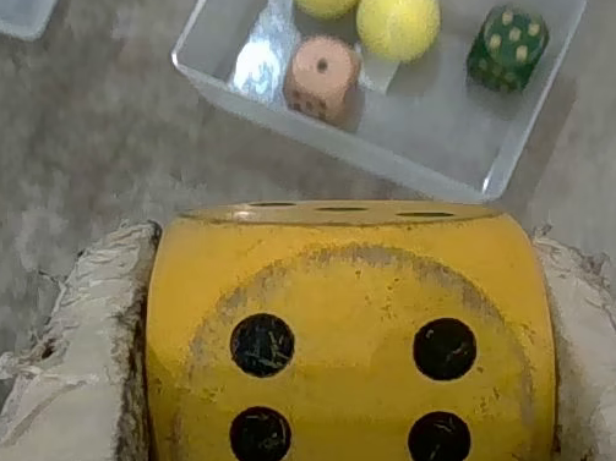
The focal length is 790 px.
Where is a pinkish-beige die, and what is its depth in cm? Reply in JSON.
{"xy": [323, 78], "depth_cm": 60.5}
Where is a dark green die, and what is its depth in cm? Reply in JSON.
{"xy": [507, 48], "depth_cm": 59.8}
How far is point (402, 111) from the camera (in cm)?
64.8
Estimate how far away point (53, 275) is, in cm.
64.7
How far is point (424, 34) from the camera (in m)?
0.61
